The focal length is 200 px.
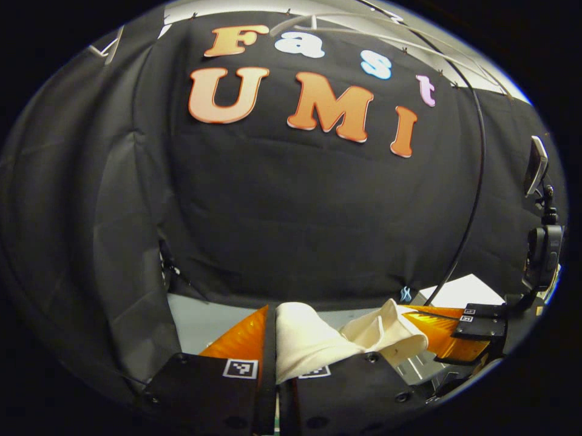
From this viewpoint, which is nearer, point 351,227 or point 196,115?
point 196,115

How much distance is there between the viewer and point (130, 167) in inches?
21.04

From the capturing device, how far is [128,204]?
21.65 inches

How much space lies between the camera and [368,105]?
636 mm

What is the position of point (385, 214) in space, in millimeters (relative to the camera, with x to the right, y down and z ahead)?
(447, -17, 838)

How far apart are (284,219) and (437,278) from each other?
3.243ft

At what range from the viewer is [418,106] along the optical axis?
624mm

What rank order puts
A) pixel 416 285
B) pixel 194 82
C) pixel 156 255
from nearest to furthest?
pixel 194 82 < pixel 156 255 < pixel 416 285

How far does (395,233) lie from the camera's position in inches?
33.65

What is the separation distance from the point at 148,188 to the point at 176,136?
0.909 feet

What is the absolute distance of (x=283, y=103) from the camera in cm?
60.6

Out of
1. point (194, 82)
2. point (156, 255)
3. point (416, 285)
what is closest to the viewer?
point (194, 82)

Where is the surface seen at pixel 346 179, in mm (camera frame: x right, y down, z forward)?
(229, -179, 755)

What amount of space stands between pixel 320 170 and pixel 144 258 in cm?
85.1

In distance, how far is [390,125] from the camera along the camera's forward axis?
67.7cm

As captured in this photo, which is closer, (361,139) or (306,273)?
(361,139)

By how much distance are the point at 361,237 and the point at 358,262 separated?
162mm

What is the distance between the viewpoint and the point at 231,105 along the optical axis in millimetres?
589

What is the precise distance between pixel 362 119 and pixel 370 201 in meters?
0.407

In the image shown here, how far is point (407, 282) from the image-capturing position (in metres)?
0.933

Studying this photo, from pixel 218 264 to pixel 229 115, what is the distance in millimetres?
751

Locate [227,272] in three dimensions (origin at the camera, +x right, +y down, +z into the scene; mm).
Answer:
(-309, 307, 887)

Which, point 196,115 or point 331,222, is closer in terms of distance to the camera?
point 196,115
